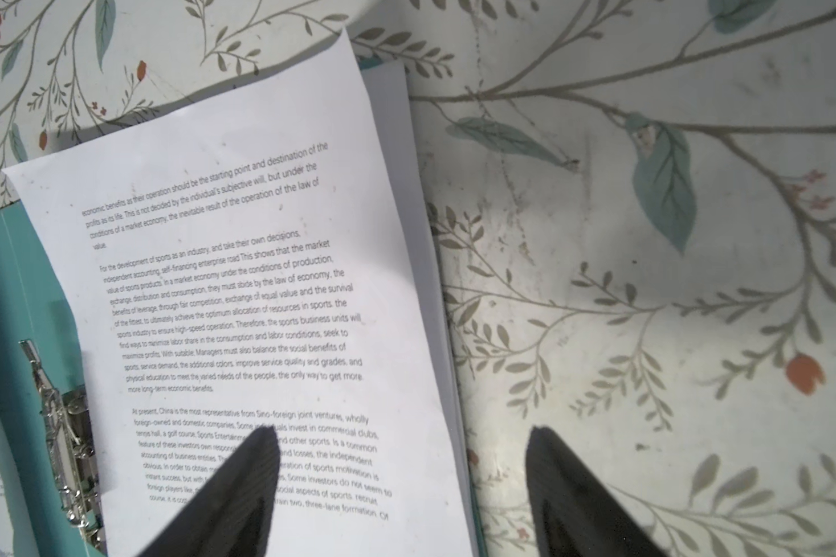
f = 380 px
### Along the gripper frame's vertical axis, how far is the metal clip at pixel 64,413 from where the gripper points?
down: 9.7 cm

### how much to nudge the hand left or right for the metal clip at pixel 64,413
left: 19.0 cm

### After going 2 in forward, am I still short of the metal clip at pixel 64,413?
yes

